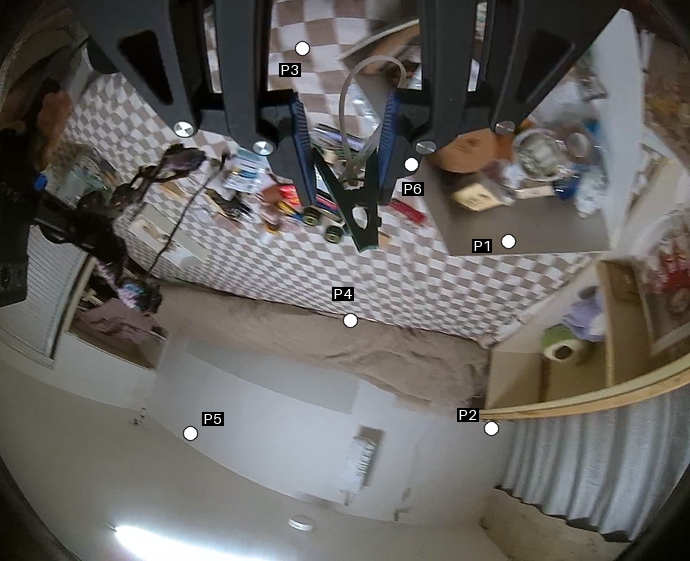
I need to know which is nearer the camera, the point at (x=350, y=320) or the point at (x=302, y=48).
point at (x=302, y=48)
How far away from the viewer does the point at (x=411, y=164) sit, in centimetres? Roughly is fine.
9
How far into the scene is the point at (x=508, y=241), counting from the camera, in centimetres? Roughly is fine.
33
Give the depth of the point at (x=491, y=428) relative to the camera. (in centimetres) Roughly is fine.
101
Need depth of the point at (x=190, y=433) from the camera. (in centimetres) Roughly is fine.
120
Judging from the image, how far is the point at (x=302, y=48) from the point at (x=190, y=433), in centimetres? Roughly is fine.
188
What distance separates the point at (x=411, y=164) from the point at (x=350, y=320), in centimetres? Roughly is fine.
105
